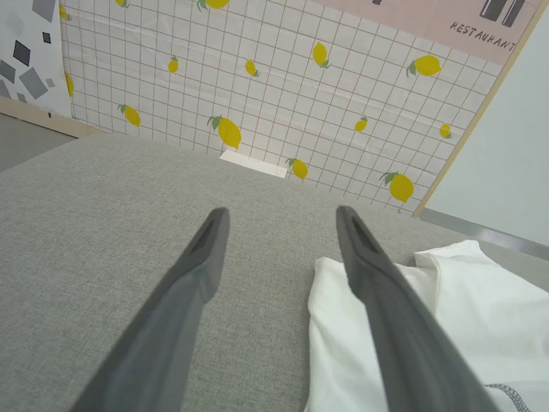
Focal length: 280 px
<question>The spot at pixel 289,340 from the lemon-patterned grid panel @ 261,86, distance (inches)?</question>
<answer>Roughly 30.0 inches in a straight line.</answer>
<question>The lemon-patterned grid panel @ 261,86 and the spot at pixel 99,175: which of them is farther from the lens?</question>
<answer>the lemon-patterned grid panel @ 261,86</answer>
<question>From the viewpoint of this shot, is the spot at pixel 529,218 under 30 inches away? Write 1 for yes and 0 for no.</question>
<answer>0</answer>
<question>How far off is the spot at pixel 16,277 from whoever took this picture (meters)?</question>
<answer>About 0.193 meters from the camera.</answer>
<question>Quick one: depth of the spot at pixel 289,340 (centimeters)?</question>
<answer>20.7 centimeters from the camera.</answer>
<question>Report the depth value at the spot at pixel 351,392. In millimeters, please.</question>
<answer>The camera is 188 millimeters from the spot at pixel 351,392.</answer>
